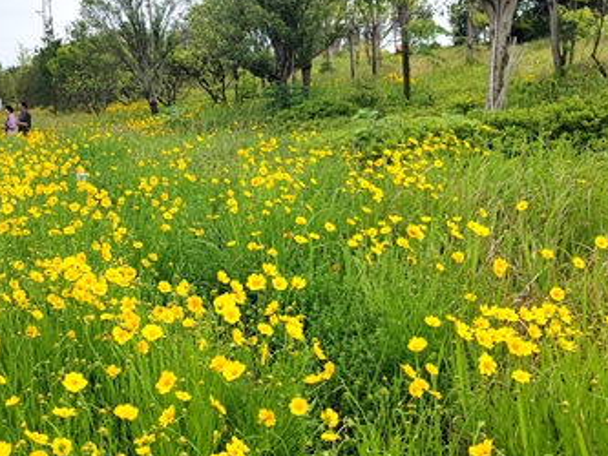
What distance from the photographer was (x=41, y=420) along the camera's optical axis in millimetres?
1908

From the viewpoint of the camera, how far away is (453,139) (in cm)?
695

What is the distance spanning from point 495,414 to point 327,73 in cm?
2674

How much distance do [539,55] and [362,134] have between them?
14.4m

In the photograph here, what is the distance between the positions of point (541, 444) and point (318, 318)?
4.08 ft

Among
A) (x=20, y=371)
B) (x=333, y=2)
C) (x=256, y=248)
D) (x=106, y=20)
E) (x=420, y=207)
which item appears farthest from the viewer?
(x=106, y=20)

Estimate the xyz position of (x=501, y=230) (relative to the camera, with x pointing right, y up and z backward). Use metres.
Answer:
(1.06, -0.02, -3.96)

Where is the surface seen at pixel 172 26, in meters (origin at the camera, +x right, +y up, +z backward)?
(-4.25, 6.46, -21.70)

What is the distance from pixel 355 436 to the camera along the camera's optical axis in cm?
218

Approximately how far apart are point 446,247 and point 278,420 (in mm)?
1835

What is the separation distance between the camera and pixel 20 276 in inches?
116

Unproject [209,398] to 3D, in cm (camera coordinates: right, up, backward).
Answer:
(-27, -49, -190)

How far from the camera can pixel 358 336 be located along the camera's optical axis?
9.07 feet

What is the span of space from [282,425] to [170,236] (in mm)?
2171

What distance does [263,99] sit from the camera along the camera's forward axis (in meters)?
17.1

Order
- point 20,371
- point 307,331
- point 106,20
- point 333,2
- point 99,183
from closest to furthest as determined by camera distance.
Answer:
point 20,371, point 307,331, point 99,183, point 333,2, point 106,20

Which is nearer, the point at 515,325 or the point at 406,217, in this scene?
the point at 515,325

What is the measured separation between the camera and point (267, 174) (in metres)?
4.97

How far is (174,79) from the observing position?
74.5ft

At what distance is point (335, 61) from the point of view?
1311 inches

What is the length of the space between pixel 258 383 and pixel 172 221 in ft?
7.03

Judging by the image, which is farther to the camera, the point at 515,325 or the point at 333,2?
the point at 333,2

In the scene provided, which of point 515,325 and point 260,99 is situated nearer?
point 515,325
